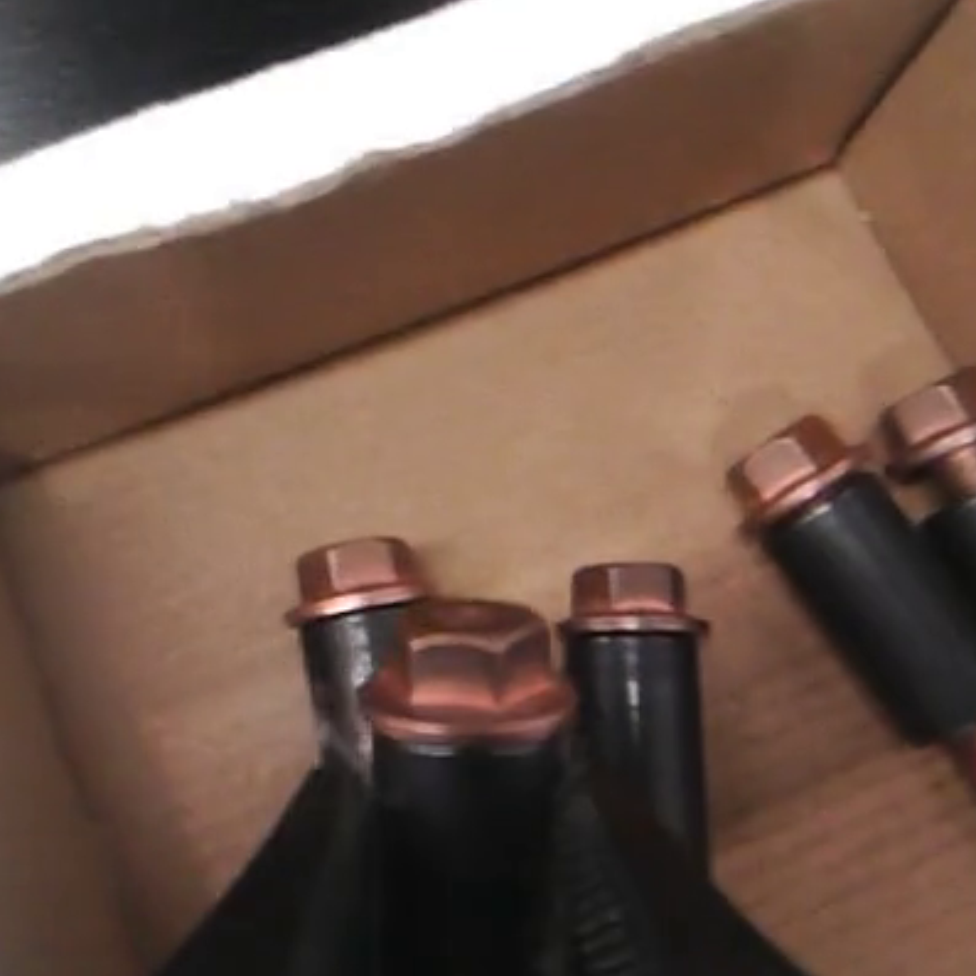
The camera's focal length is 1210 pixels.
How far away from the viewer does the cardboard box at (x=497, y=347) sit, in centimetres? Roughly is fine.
18cm

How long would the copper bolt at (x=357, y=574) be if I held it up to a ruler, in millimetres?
16mm

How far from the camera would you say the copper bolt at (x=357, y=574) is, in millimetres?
160mm

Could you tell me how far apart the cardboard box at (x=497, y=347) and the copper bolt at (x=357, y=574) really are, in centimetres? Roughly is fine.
4cm

